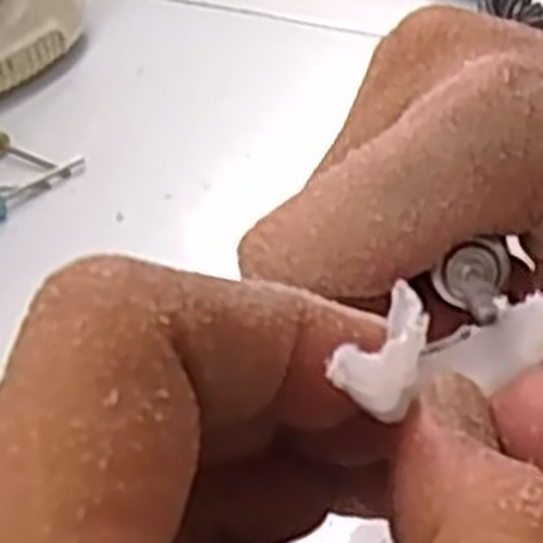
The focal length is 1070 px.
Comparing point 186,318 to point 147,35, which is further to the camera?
point 147,35

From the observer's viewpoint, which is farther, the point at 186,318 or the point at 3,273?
the point at 3,273

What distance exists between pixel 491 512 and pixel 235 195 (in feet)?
0.795

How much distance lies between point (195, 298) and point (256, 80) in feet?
0.993

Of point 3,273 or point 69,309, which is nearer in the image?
point 69,309

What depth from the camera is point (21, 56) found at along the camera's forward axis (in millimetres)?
423

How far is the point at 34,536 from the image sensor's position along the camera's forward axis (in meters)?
0.111

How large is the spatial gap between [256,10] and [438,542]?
0.363m

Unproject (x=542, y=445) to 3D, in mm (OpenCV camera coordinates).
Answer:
(38, 24, 151)

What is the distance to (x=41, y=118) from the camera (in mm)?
414

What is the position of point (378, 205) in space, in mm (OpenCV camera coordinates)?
(19, -12, 186)

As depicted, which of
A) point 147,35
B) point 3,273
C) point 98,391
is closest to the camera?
point 98,391

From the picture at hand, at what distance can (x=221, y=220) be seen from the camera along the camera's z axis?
35.6cm

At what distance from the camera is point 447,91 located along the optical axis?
0.616 ft

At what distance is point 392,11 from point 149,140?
125 millimetres

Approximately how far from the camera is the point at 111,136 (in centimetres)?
40.2

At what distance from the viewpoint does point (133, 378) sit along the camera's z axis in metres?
0.120

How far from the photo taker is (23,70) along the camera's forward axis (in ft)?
1.393

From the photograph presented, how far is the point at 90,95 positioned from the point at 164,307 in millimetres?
316

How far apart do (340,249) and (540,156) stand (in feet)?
0.127

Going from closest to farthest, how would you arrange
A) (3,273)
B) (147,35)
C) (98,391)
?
(98,391)
(3,273)
(147,35)

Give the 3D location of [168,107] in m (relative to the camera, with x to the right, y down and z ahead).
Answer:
(-0.040, -0.064, 0.415)

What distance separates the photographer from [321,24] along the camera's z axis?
449 mm
